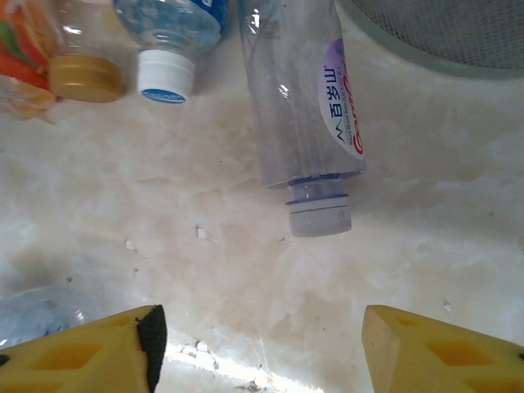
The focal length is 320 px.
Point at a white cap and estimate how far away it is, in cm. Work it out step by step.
Location: (166, 73)
Edge pixels: (138, 73), (193, 80)
Size in pixels = √((193 - 138)² + (80 - 73)²) = 55 px
Real size ≈ 2.9 cm
Distance = focal length · real size / size in pixels = 320 · 2.9 / 55 = 16.9 cm
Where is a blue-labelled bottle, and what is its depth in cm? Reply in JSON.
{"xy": [173, 30], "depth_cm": 17.2}
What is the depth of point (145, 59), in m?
0.17
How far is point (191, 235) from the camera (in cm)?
21.0
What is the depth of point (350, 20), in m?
0.20
